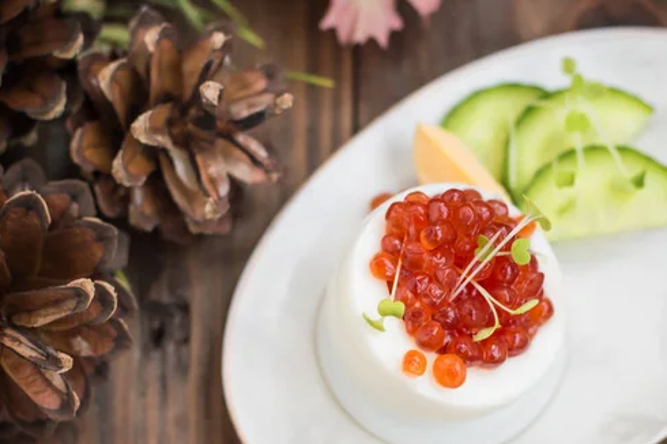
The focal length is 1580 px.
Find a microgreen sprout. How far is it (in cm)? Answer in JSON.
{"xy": [588, 127], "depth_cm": 36.9}
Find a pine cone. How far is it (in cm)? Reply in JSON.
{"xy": [172, 128], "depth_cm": 35.1}
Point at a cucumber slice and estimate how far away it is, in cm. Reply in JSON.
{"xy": [607, 194], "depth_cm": 37.0}
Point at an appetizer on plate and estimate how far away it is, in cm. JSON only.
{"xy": [445, 320], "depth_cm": 33.3}
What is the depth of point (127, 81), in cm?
34.7
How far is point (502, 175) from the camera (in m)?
0.37
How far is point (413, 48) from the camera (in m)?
0.40
